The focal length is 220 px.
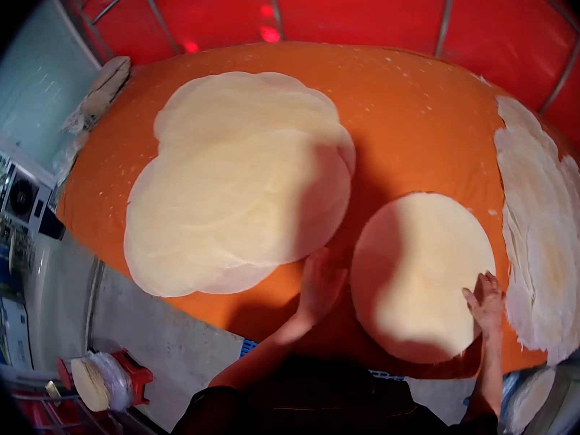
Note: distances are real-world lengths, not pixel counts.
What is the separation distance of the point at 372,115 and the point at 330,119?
133mm

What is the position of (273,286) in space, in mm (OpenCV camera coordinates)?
(-36, 147, 464)

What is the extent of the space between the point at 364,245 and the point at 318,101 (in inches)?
18.15

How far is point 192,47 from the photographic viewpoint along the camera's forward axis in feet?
3.34

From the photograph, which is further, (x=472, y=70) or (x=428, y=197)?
(x=472, y=70)

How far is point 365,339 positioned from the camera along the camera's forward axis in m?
0.41

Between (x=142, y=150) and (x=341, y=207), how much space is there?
759 mm

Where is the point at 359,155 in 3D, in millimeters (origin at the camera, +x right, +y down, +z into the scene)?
(180, -163, 545)

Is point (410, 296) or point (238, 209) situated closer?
point (410, 296)

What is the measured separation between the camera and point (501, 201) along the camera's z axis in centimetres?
44.0

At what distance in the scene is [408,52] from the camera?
2.381 feet

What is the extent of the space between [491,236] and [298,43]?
113.1 cm

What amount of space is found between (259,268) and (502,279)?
64.2 cm

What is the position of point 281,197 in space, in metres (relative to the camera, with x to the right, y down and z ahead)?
(-0.020, -0.048, 0.526)

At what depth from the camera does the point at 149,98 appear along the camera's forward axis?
2.751 ft

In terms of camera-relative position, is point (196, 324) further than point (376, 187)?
Yes

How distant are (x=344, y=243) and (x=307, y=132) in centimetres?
31.9

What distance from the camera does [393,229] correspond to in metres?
0.45

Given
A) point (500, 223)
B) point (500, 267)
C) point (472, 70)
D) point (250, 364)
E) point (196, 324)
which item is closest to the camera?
point (250, 364)

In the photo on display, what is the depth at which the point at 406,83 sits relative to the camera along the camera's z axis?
63.4cm

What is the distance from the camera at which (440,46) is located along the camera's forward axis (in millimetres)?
663

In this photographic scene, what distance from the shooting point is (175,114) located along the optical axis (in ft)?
2.29

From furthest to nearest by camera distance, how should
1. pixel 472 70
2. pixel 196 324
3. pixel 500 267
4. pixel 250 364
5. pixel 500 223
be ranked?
pixel 196 324 > pixel 472 70 > pixel 500 223 > pixel 500 267 > pixel 250 364
